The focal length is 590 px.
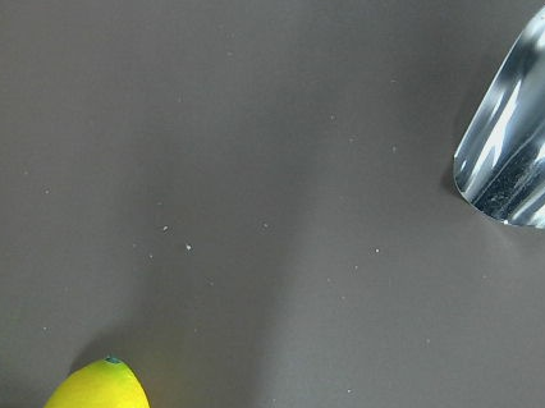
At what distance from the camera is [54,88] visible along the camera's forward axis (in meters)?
0.386

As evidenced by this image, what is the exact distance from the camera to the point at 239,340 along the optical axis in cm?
37.7

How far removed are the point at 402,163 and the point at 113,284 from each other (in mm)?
200

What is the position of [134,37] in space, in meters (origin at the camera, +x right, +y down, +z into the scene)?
(-0.091, -0.110, 0.382)

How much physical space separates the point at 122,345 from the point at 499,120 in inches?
10.60

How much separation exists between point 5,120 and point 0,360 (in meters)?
0.158

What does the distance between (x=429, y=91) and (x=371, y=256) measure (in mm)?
109

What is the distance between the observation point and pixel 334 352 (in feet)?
1.221

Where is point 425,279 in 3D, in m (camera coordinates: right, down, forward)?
(0.094, 0.046, 0.368)

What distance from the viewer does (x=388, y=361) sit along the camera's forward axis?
0.370 metres

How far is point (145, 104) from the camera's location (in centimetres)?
38.2

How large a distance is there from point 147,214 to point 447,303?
19.5cm

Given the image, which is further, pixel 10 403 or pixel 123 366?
pixel 10 403

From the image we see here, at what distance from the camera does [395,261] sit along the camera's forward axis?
369 mm

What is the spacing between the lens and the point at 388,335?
37.0 centimetres

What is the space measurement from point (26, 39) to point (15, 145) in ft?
0.236

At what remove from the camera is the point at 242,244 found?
1.236ft

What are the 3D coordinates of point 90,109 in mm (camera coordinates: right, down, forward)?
(-120, -62, 384)

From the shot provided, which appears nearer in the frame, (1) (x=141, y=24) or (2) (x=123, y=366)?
(2) (x=123, y=366)

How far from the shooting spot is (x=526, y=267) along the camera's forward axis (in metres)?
0.364
